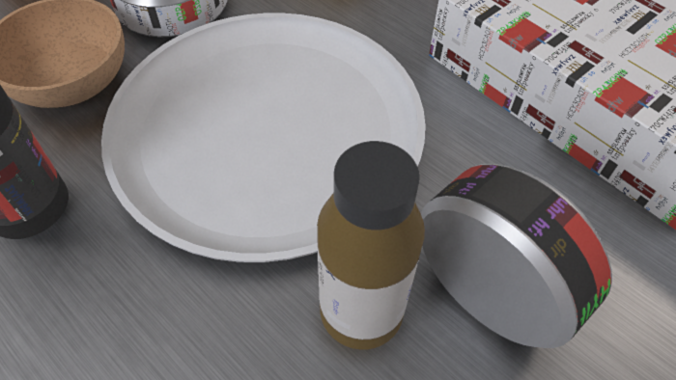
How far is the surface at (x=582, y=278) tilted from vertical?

around 44°

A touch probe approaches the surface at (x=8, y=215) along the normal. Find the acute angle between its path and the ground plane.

around 0°

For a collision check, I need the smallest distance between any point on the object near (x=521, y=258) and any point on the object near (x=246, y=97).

around 1 in

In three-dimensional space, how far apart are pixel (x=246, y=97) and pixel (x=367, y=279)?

around 8 in

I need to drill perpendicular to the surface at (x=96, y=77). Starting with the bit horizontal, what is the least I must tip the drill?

around 4°

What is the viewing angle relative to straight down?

around 34°

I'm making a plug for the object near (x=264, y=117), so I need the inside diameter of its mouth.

around 7 in

